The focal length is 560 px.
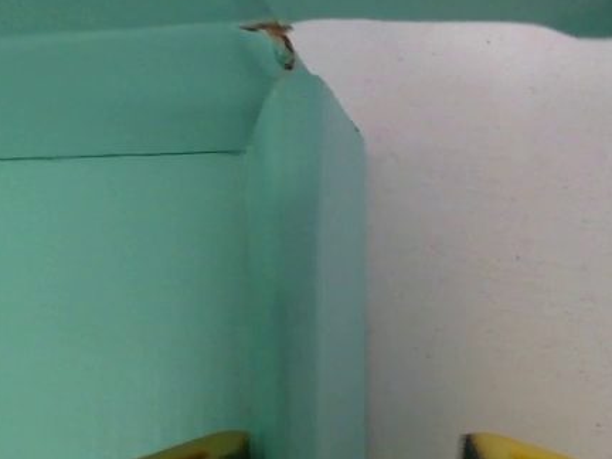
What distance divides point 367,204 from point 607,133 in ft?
0.155

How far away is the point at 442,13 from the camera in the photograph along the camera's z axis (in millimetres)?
107

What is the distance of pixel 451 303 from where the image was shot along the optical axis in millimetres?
104

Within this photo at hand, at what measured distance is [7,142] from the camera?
11.8cm

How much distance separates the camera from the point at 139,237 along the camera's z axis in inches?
4.55

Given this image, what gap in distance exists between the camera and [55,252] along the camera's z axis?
0.119 meters

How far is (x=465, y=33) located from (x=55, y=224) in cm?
9.1

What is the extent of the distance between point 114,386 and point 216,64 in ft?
0.219

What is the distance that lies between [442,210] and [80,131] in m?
0.072

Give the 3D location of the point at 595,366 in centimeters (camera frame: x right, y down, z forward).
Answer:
(5.5, 2.6, 9.9)

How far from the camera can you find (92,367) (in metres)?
0.116

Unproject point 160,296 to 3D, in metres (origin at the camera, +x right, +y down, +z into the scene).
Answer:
(-0.029, 0.014, 0.114)

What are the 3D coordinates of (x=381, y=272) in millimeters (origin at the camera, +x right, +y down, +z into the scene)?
(15, 8, 107)

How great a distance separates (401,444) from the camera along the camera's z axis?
105 millimetres

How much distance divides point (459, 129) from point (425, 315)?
0.119 feet

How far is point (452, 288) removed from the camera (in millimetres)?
104

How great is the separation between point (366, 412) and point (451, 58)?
7.1 cm

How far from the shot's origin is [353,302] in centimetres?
10.2
